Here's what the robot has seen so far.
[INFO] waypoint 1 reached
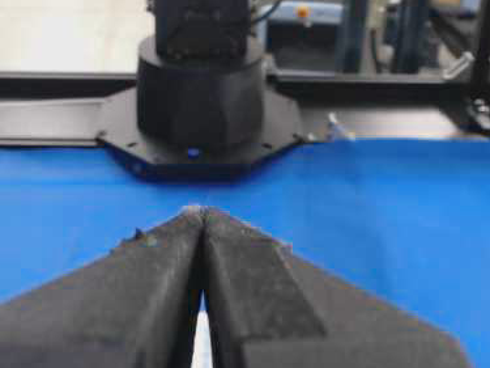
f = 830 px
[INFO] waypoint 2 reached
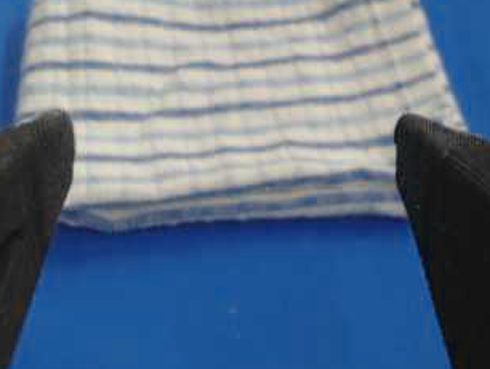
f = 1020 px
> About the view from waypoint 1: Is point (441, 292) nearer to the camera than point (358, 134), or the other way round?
Point (441, 292) is closer to the camera.
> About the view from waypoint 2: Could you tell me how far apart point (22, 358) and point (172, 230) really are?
I get 77mm.
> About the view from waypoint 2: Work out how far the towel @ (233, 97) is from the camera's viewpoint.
The camera is 440mm from the towel @ (233, 97).
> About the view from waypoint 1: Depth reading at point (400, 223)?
Roughly 735mm from the viewpoint.
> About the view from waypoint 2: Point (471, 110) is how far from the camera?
Around 449mm.
